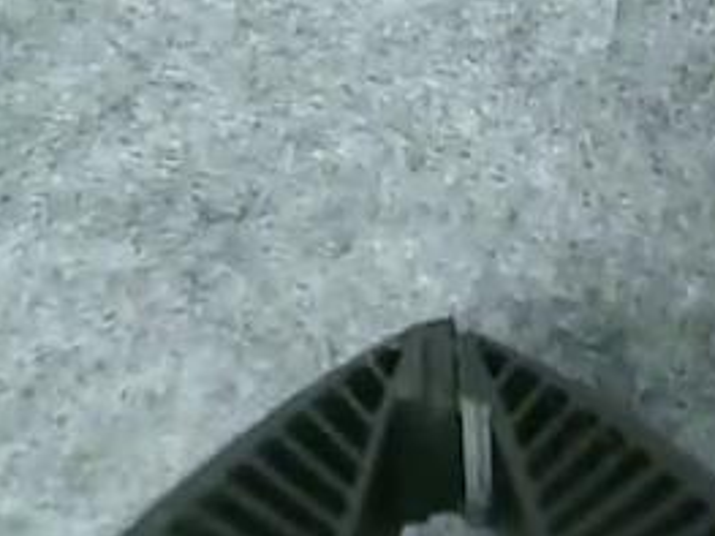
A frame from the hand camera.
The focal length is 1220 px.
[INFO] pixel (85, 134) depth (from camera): 18.5 cm
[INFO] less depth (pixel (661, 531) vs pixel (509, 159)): pixel (661, 531)
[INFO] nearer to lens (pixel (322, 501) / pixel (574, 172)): pixel (322, 501)
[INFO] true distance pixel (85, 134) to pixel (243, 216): 2.6 cm
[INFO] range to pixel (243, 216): 18.0 cm
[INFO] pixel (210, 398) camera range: 17.3 cm
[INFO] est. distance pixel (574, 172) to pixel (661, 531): 9.1 cm
